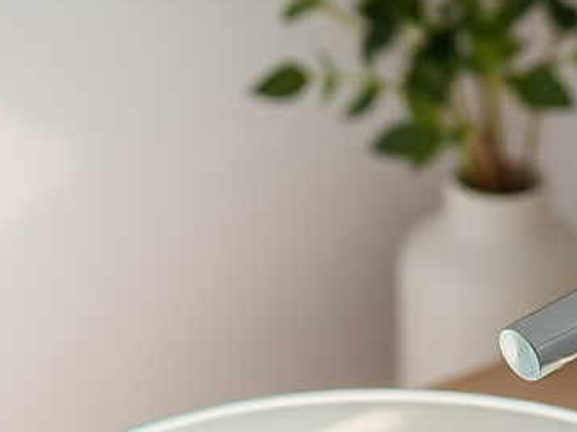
**Question:** Range to the white ceramic vase at (477, 276)?
**Answer:** 6 ft

